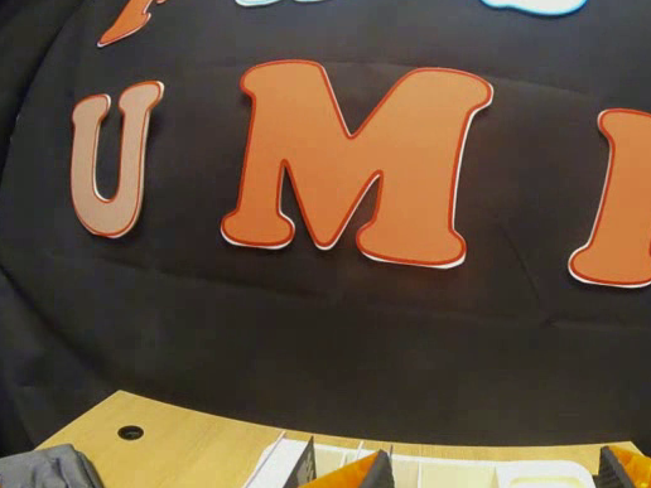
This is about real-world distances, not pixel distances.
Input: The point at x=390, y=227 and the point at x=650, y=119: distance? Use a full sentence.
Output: The 3D distance between the point at x=390, y=227 and the point at x=650, y=119 comes to 41.8 cm.
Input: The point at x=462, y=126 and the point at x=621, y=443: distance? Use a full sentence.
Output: The 3D distance between the point at x=462, y=126 and the point at x=621, y=443 comes to 68.3 cm.
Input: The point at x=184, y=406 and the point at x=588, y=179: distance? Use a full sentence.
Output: The 3D distance between the point at x=184, y=406 and the point at x=588, y=179 comes to 85.5 cm.
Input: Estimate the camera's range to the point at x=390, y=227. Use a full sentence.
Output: The point at x=390, y=227 appears at a camera distance of 54.2 cm.
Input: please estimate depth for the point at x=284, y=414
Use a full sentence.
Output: The distance from the camera to the point at x=284, y=414 is 69.1 cm.
